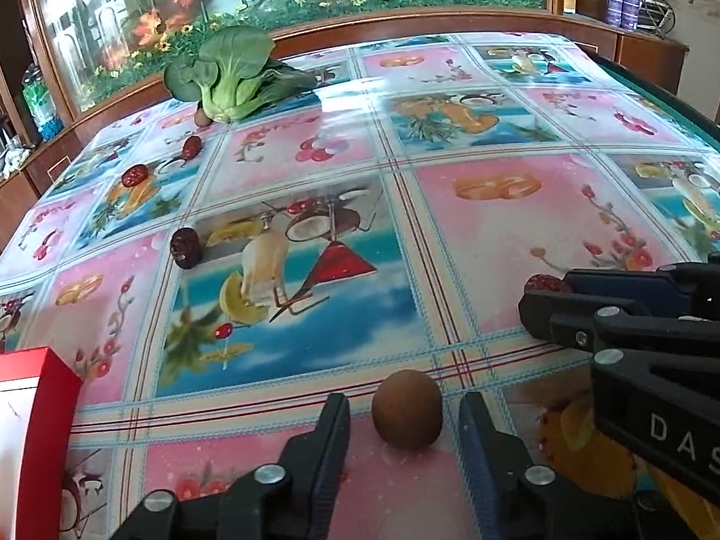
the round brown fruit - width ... 2.2 centimetres
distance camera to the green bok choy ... 29.7 centimetres
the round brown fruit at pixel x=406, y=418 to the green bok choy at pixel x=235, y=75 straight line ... 36.7 centimetres
